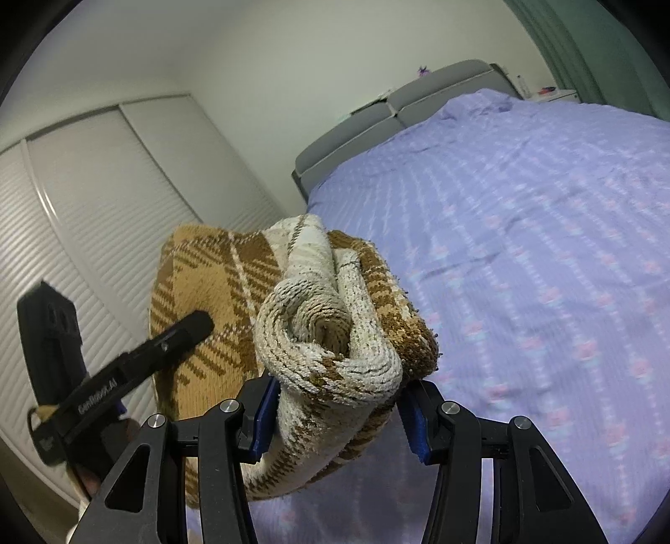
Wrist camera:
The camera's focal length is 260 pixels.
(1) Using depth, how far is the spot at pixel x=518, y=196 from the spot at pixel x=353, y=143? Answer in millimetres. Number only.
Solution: 1559
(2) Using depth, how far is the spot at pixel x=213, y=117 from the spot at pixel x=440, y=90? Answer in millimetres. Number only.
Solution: 1977
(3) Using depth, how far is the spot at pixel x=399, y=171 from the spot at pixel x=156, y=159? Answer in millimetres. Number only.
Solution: 1561
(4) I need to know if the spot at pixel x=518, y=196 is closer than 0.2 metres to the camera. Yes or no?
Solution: no
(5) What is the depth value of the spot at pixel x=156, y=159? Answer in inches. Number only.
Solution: 49.7
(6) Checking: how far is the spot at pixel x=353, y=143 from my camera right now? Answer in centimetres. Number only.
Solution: 162.3
